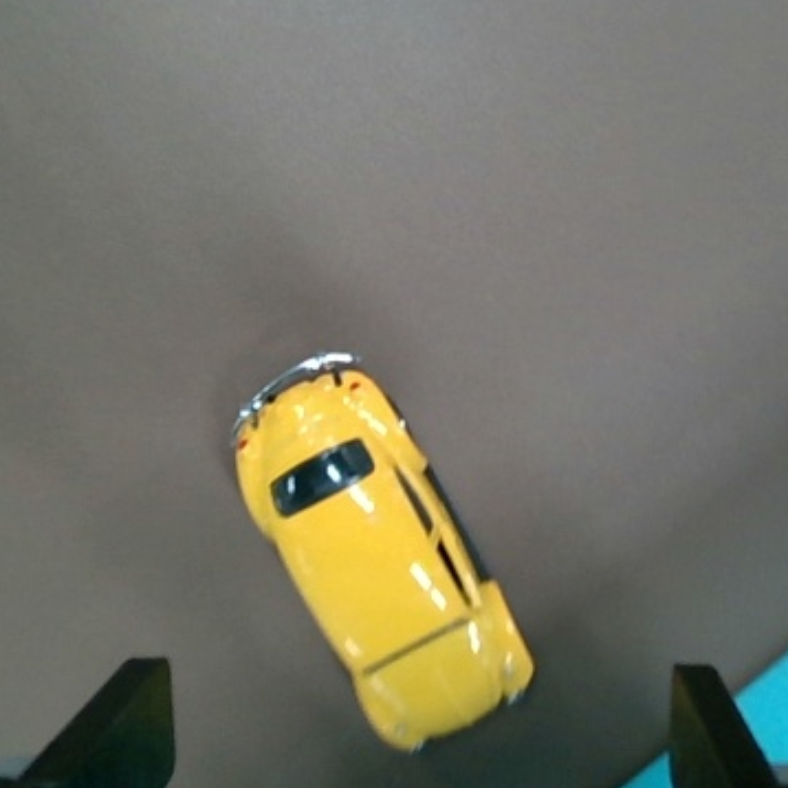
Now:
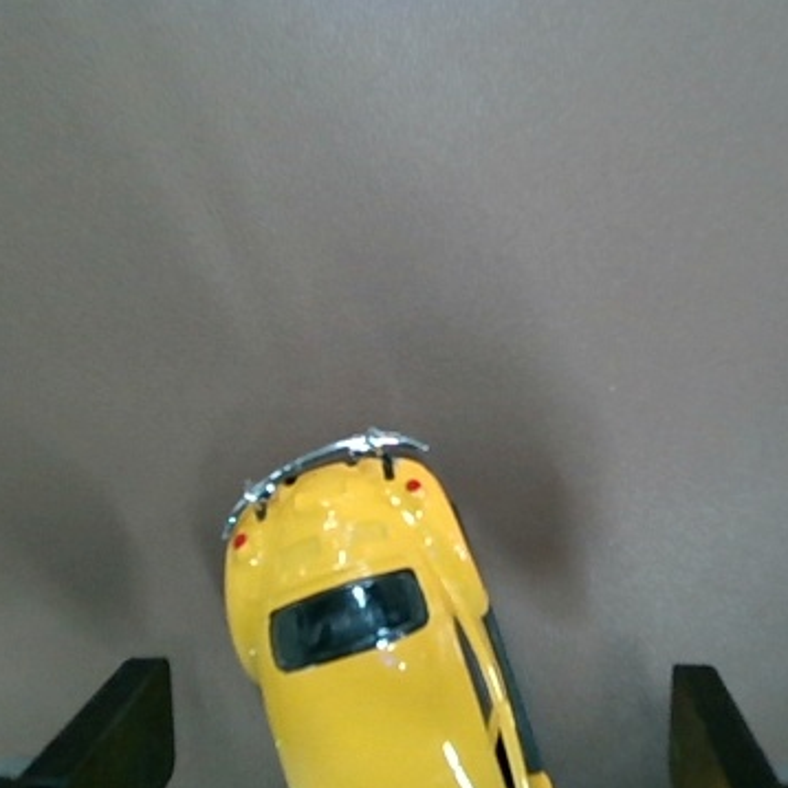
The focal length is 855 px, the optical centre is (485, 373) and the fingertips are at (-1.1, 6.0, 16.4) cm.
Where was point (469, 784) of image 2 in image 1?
[423, 575]
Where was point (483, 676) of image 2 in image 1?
[423, 505]
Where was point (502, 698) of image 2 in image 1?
[443, 521]
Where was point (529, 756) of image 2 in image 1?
[475, 567]
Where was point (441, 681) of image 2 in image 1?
[389, 508]
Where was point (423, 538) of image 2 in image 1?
[366, 418]
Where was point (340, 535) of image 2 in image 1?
[308, 426]
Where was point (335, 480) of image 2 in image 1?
[301, 392]
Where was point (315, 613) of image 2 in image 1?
[299, 476]
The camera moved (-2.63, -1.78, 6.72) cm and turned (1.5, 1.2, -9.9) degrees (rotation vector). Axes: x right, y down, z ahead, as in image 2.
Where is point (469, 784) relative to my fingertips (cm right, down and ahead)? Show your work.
Same point in image 1: (423, 575)
Lens distortion: small
Without the rotation = (423, 575) rotated by (-1.5, -1.2, 9.9) degrees = (369, 584)
Disparity in y = 584 - 784 = -200 px
Pixels from centre = 584 - 373 = 211 px
Depth = (focal length · move down - pixels from centre · move ahead) / disparity = (855 · (-1.78) - 211 · 6.72) / (-200) = (-1521.9 - 1417.92) / (-200) = -2939.82 / (-200) = 14.7 cm
Right of the camera = (x - centre x) · depth / focal length = (469 - 485) · 14.7 / 855 = -0.3 cm
Down from the camera = (y - centre y) · depth / focal length = (784 - 373) · 14.7 / 855 = 7.1 cm
From the fingertips = (right, down, depth) - fingertips = (-0.3, 7.1, 14.7) - (-1.1, 6.0, 16.4) = (0.8, 1.1, -1.7) cm
If I closed now, would that point be between the fingertips? yes
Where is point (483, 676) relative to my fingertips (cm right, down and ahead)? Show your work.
Same point in image 1: (423, 505)
Lens distortion: small
Without the rotation = (423, 505) rotated by (-1.5, -1.2, 9.9) degrees = (381, 514)
Disparity in y = 514 - 676 = -162 px
Pixels from centre = 514 - 373 = 141 px
Depth = (focal length · move down - pixels from centre · move ahead) / disparity = (855 · (-1.78) - 141 · 6.72) / (-162) = (-1521.9 - 947.52) / (-162) = -2469.42 / (-162) = 15.2 cm
Right of the camera = (x - centre x) · depth / focal length = (483 - 485) · 15.2 / 855 = 0.0 cm
Down from the camera = (y - centre y) · depth / focal length = (676 - 373) · 15.2 / 855 = 5.4 cm
From the fingertips = (right, down, depth) - fingertips = (0.0, 5.4, 15.2) - (-1.1, 6.0, 16.4) = (1.1, -0.6, -1.2) cm
If I closed now, would that point be between the fingertips? yes
